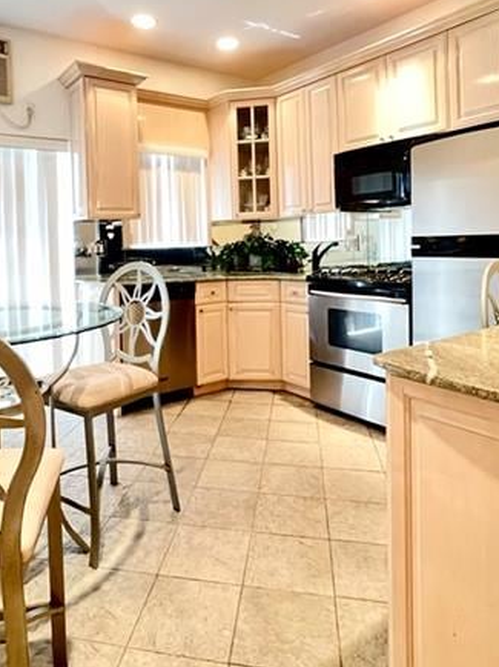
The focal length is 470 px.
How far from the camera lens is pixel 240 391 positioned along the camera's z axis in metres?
3.80

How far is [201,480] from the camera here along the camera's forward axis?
8.15ft

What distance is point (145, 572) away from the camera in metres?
1.85

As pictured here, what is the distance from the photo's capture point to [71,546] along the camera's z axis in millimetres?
1976

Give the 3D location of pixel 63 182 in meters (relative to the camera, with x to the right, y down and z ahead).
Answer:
(-1.44, -1.17, 3.32)

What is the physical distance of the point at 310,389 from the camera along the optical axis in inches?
136

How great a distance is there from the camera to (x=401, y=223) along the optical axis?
134 inches

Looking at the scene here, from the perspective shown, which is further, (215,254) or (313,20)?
(215,254)

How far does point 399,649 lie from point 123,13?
339 cm

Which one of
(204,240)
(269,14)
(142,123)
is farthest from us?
(204,240)

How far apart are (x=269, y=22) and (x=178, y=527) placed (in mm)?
3177

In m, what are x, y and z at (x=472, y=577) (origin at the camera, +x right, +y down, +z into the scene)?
(0.41, 0.44, 1.04)

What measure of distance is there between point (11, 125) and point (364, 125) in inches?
97.4

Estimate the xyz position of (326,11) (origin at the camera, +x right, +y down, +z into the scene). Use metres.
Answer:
(0.52, -2.20, 2.94)

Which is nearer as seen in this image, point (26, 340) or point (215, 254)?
point (26, 340)

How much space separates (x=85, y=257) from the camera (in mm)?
3492

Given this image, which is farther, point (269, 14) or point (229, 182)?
point (229, 182)

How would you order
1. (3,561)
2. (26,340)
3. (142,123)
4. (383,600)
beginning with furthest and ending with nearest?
(142,123), (383,600), (26,340), (3,561)

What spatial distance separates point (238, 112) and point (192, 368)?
2.14m

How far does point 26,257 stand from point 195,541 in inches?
91.4

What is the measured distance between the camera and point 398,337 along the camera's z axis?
9.42 ft

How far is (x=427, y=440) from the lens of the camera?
3.47 ft

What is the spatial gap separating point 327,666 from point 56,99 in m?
3.48
